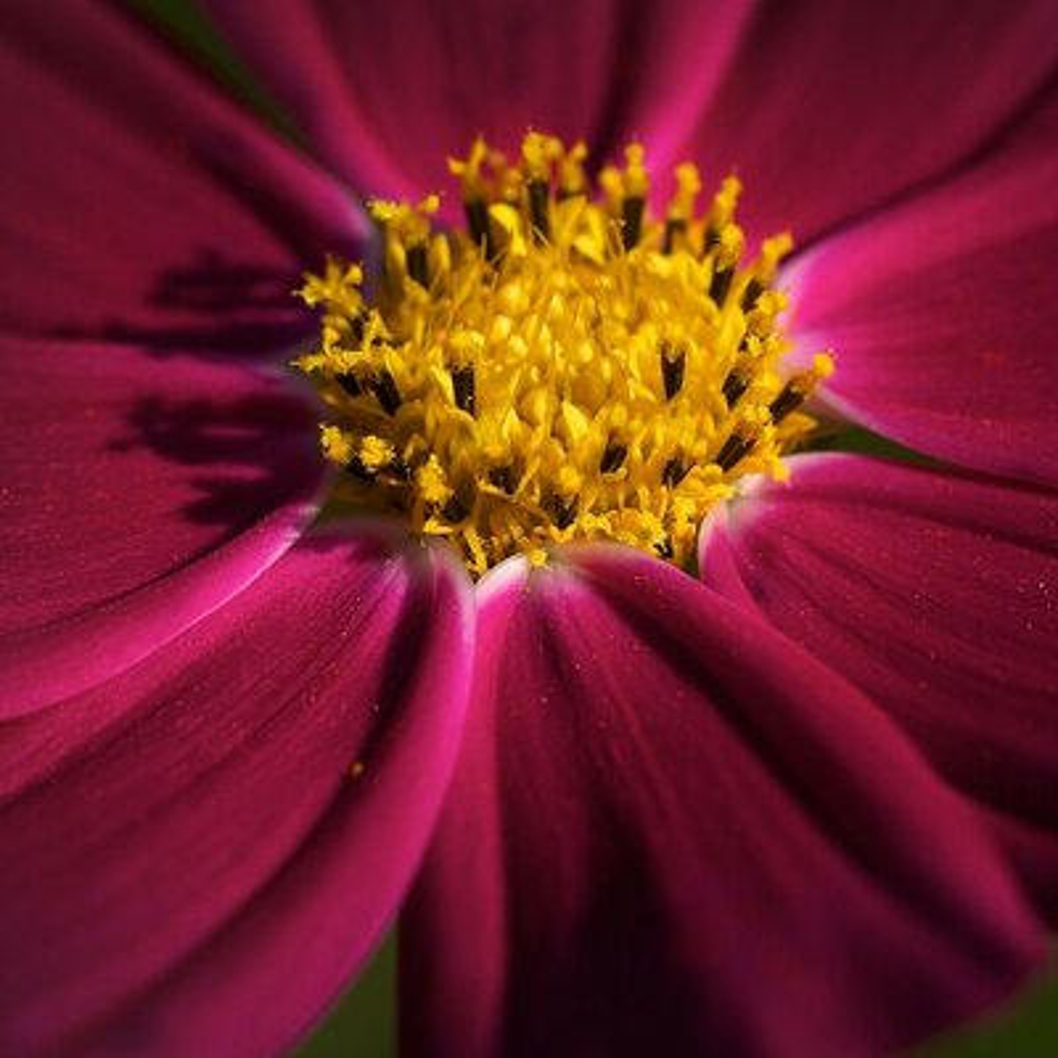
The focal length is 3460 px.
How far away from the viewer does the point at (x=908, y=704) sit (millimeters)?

~101 mm

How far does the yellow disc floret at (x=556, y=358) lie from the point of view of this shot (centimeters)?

~10.9 cm

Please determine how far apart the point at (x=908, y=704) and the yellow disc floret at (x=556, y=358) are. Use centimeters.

~1.7 cm

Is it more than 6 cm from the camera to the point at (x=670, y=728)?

Yes

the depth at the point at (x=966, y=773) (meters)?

~0.098 m

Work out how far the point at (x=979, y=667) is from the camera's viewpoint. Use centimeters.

~10.2 cm

